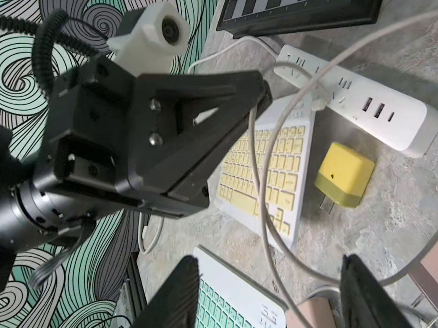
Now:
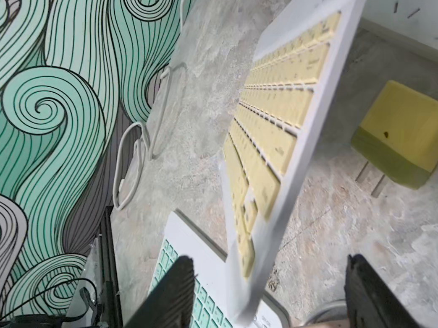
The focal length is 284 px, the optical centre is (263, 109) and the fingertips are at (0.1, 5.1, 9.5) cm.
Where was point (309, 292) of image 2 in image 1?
[301, 287]
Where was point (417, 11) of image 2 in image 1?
[343, 100]
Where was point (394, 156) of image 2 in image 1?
[338, 190]
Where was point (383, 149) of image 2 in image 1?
[331, 186]
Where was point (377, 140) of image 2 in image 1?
[328, 180]
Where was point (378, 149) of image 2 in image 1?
[329, 186]
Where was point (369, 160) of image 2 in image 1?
[326, 193]
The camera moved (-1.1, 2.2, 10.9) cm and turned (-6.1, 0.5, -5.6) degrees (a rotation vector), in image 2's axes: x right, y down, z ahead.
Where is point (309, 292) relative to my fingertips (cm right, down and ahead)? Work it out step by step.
Match in image 1: (301, 287)
Lens distortion: small, but non-square pixels can throw off triangulation
Estimated depth ~ 19.5 cm
Right of the camera ~ 3.2 cm
Down from the camera ~ 11.7 cm
Offset = (right, down, depth) - fingertips = (3.2, 11.7, 19.5) - (0.1, 5.1, 9.5) = (3.1, 6.6, 10.0) cm
Between the fingers? no
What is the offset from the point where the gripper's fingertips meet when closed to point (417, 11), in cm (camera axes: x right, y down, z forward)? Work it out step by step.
Match in image 1: (343, 100)
Lens distortion: small
Without the rotation = (343, 100) rotated by (6.1, -0.5, 5.6) degrees = (343, 77)
Disparity in x = 343 - 417 = -74 px
Pixels from centre = 343 - 263 = 80 px
Depth = (focal length * move right - pixels from centre * move ahead) / disparity = (284 * (-1.1) - 80 * 10.9) / (-74) = (-312.4 - 872) / (-74) = -1184.4 / (-74) = 16.0 cm
Right of the camera ~ 8.7 cm
Down from the camera ~ -5.1 cm
Offset = (right, down, depth) - fingertips = (8.7, -5.1, 16.0) - (0.1, 5.1, 9.5) = (8.6, -10.2, 6.5) cm
Between the fingers? no
